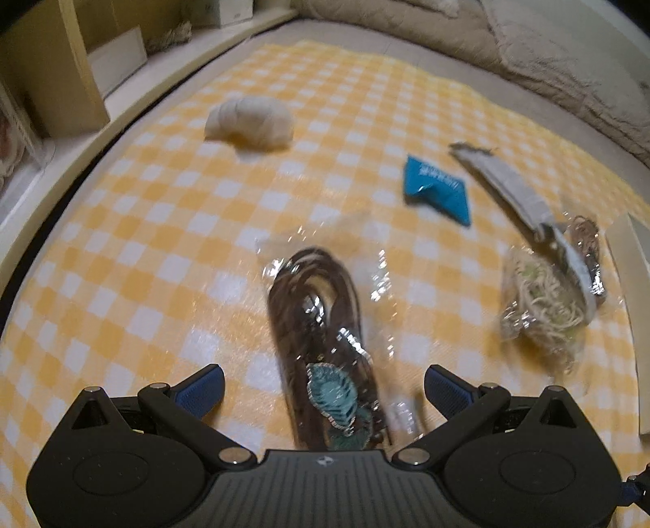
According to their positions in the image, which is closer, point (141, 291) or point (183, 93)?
point (141, 291)

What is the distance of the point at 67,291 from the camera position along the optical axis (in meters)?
0.16

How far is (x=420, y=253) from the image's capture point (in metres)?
0.21

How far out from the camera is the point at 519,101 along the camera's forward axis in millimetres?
444

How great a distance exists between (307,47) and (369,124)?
27.2cm

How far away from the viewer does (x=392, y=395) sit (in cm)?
15.8

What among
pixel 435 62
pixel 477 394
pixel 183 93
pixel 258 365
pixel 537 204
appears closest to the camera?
pixel 477 394

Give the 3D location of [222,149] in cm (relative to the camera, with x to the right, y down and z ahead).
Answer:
(-9.0, -12.8, 23.3)

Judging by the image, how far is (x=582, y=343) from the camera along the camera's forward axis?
0.646ft

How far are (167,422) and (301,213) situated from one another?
17.1cm

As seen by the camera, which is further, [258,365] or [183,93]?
[183,93]

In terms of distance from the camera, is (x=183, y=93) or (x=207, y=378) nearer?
(x=207, y=378)

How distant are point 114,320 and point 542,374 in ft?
0.97

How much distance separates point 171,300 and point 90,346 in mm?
64

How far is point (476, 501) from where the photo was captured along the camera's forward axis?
0.04 metres

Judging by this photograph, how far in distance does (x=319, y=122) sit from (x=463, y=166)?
0.531ft

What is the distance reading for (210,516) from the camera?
4.1 centimetres

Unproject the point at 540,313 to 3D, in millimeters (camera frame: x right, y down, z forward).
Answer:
(148, 12, 170)

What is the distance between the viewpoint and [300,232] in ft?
0.67

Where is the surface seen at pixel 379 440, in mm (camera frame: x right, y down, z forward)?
(27, 71, 136)

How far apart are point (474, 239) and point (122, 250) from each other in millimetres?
275

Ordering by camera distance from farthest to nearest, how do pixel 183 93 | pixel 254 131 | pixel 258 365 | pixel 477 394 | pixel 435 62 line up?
pixel 435 62 > pixel 183 93 > pixel 254 131 > pixel 258 365 > pixel 477 394

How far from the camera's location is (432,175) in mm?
235
